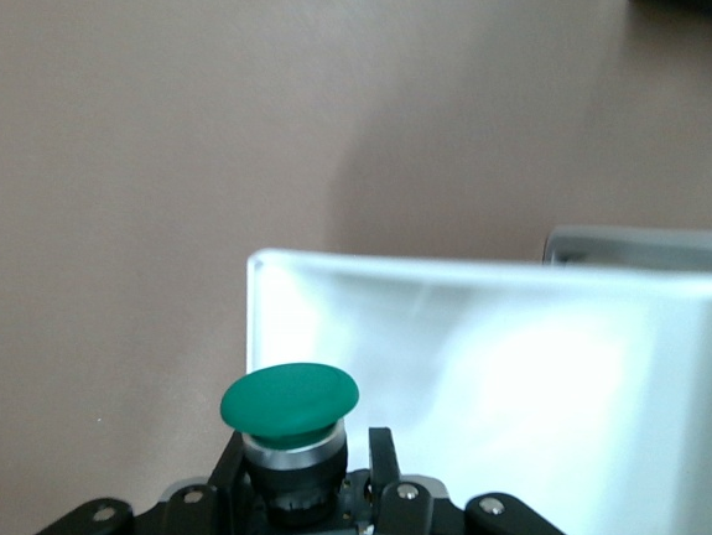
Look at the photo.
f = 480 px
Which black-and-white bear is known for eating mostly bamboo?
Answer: The giant panda
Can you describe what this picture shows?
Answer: A black robotic gripper with a round green suction-cup-like piece is near a shiny white tray on a plain brownish-grey surface.
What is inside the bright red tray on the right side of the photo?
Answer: The tray on the right is white, not red, and no objects can be seen in the part of it that's in view.
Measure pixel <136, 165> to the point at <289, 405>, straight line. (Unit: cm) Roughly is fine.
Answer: approximately 21 centimeters
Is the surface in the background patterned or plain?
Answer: It is plain, with no printed pattern, only soft shadows across it.
